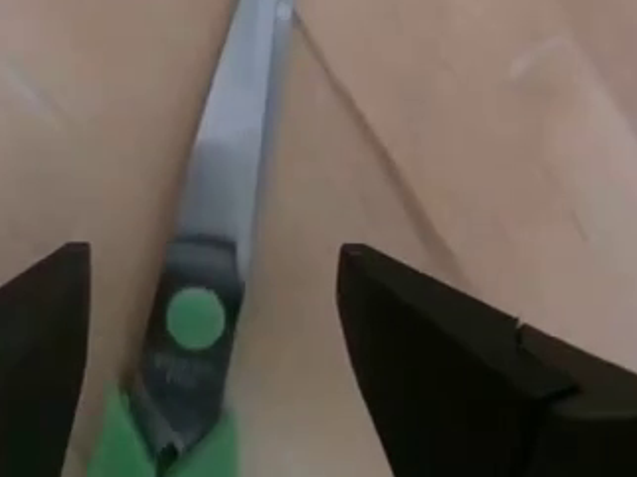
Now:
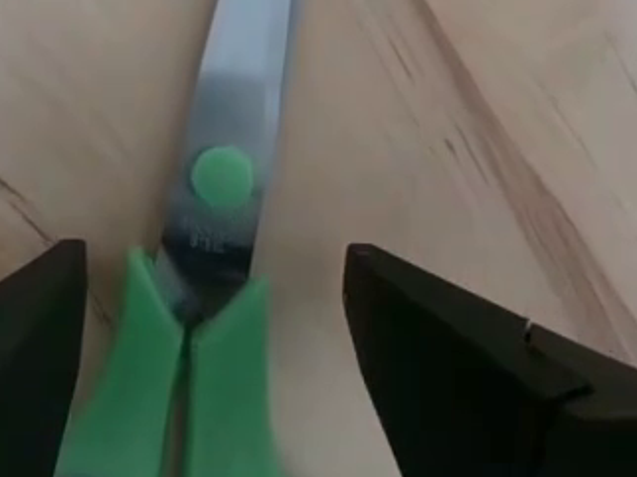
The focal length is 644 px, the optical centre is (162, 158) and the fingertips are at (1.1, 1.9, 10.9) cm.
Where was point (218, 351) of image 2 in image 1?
out of view
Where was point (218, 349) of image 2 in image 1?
out of view
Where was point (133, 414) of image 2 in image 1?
out of view
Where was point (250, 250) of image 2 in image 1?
[221, 384]
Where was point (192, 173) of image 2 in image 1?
[167, 314]
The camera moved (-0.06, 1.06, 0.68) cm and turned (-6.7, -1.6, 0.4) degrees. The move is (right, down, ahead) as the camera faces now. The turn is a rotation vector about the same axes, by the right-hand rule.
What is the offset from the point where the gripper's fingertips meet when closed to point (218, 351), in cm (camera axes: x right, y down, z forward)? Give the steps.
In image 1: out of view, so can't triangulate
Depth by eye ≈ 9.4 cm
Right of the camera = (x - centre x) · depth / focal length = (218 - 162) · 9.4 / 644 = 0.8 cm
Down from the camera = (y - centre y) · depth / focal length = (351 - 158) · 9.4 / 644 = 2.8 cm
Offset = (right, down, depth) - fingertips = (0.8, 2.8, 9.4) - (1.1, 1.9, 10.9) = (-0.3, 0.9, -1.5) cm
Would the fingertips close on that exact spot? yes
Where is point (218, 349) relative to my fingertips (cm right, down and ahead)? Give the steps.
In image 1: out of view, so can't triangulate
Depth by eye ≈ 9.4 cm
Right of the camera = (x - centre x) · depth / focal length = (218 - 162) · 9.4 / 644 = 0.8 cm
Down from the camera = (y - centre y) · depth / focal length = (349 - 158) · 9.4 / 644 = 2.8 cm
Offset = (right, down, depth) - fingertips = (0.8, 2.8, 9.4) - (1.1, 1.9, 10.9) = (-0.3, 0.9, -1.5) cm
Would the fingertips close on that exact spot? yes
